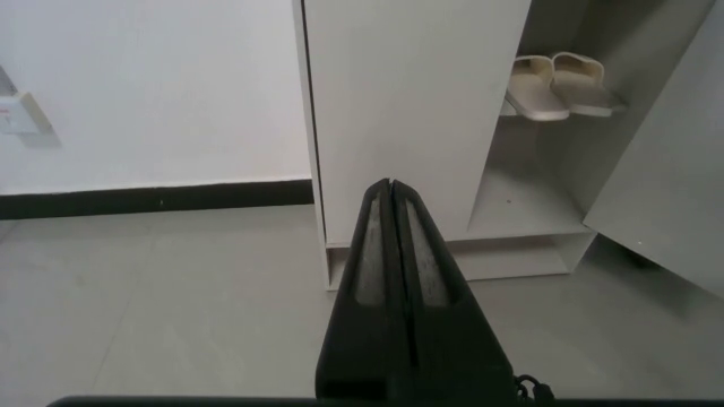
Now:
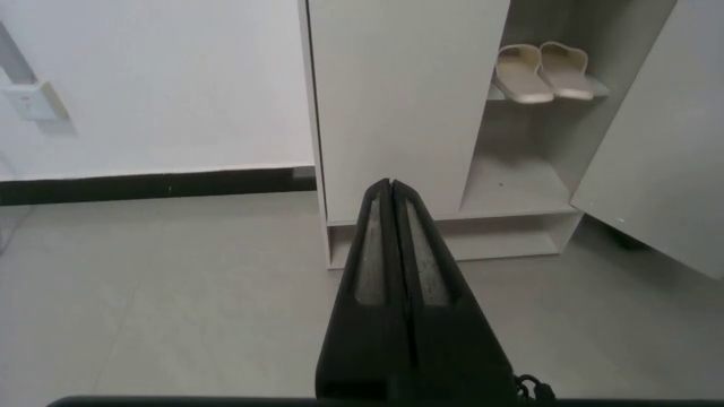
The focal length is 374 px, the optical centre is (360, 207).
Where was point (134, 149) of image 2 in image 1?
[122, 163]
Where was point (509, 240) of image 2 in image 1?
[517, 259]
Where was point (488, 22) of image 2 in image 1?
[502, 36]
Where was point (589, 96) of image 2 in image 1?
[608, 113]
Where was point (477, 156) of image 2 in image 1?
[487, 172]
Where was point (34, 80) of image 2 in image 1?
[14, 92]
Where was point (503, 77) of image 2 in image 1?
[514, 91]
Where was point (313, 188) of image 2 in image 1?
[311, 201]
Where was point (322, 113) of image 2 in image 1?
[321, 133]
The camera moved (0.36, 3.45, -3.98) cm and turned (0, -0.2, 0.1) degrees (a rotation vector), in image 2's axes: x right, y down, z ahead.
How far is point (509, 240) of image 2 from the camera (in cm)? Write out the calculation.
Same point in image 1: (517, 259)
Lens distortion: small
With the camera's turn undone = (517, 259) rotated by (0, 0.2, -0.1) degrees = (519, 259)
Parallax in y = 259 − 240 = 19 px
Pixels from centre = 259 − 207 = 52 px
Depth = (focal length × move down − pixels from centre × move ahead) / parallax = (374 × 3.45 − 52 × (-3.98)) / 19 = (1290.3 − (-206.96)) / 19 = 1497.26 / 19 = 78.8 cm
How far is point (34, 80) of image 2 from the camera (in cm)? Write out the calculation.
Same point in image 1: (14, 92)
Lens distortion: small
With the camera's turn undone = (14, 92) rotated by (0, 0.2, -0.1) degrees = (16, 93)
Parallax in x = 16 − 34 = -18 px
Pixels from centre = 16 − 360 = -344 px
Depth = (focal length × move right − pixels from centre × move ahead) / parallax = (374 × 0.36 − (-344) × (-3.98)) / (-18) = (134.64 − 1369.12) / (-18) = -1234.48 / (-18) = 68.6 cm
